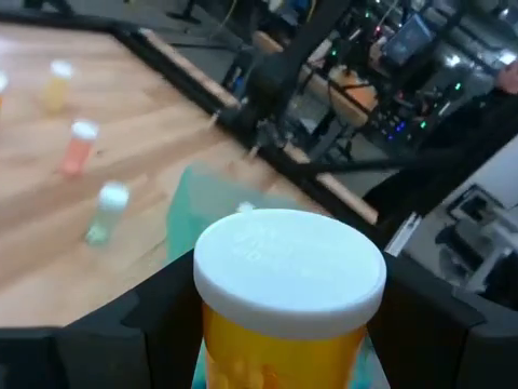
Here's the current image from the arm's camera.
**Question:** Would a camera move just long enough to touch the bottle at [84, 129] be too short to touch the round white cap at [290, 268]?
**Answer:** no

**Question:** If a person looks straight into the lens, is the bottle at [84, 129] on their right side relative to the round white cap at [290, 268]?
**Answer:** yes

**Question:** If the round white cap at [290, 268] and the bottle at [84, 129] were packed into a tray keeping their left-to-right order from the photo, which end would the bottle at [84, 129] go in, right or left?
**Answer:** left

